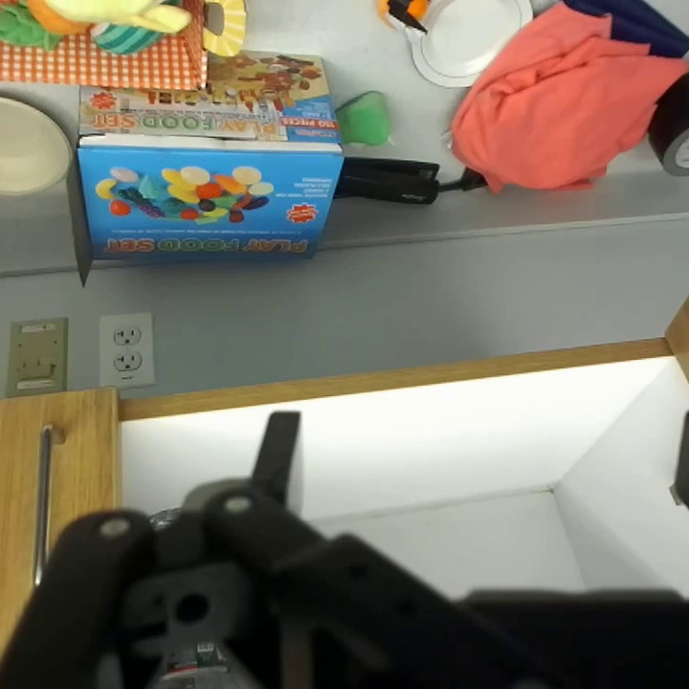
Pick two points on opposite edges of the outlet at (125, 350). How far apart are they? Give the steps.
Physical size: about 6.6 cm
Endpoints: (100, 351), (152, 350)
Size in pixels = sqrt((152 - 100)^2 + (351 - 350)^2) = 52 px
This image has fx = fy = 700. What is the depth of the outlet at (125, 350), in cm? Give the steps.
Depth = focal length * physical size / size in pixels = 700 * 6.6 / 52 = 88.8 cm
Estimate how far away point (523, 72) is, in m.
0.897
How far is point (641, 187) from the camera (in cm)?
112.0
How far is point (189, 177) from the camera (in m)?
0.758
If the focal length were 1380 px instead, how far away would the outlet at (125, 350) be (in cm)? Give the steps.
Depth = focal length * physical size / size in pixels = 1380 * 6.6 / 52 = 175.2 cm
